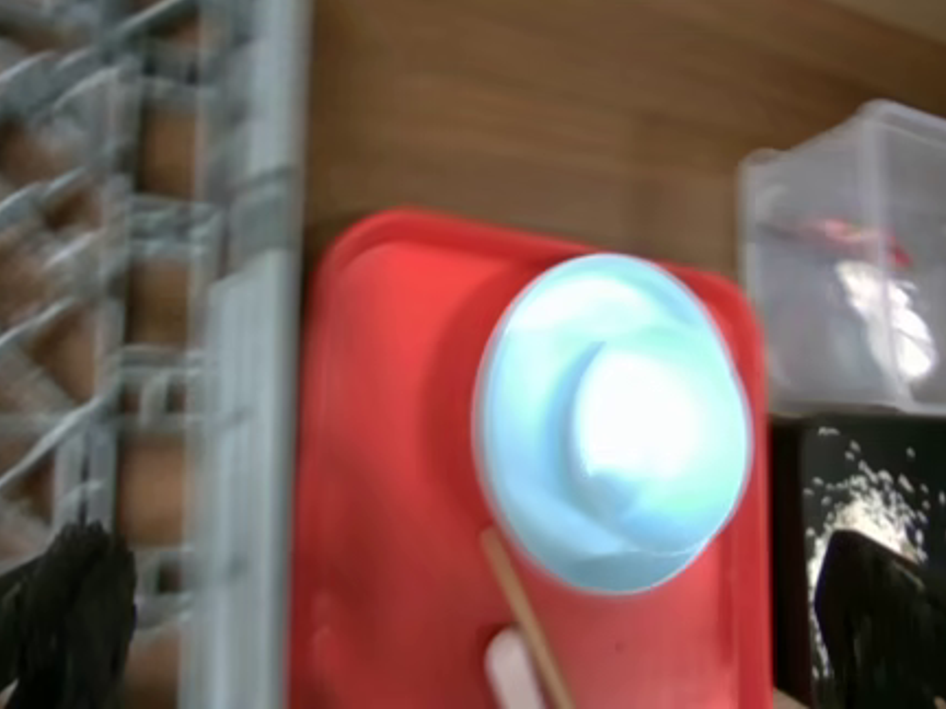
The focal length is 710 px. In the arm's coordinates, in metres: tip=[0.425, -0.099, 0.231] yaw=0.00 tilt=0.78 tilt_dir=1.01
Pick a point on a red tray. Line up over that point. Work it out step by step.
Red tray: at (399, 611)
Going straight down, the gripper lands at: (256, 498)
Error right in the image: about 0.089 m
Error up in the image: about -0.061 m
Image right, in the arm's axes = (cos(yaw), sin(yaw)) = (cos(0.00), sin(0.00)) = (1.000, 0.000)
Image up, in the arm's axes = (-sin(yaw), cos(yaw)) = (0.000, 1.000)
Move = error right * image right + error up * image up = 0.089 * (1.000, 0.000) + (-0.061) * (0.000, 1.000) = (0.089, -0.061) m
New position = tip + move = (0.425, -0.099) + (0.089, -0.061) = (0.514, -0.160) m
Length of the move = sqrt(0.089^2 + (-0.061)^2) = 0.108 m
Lined up before the move (within 0.02 m)? 0.108 >= 0.02, so no
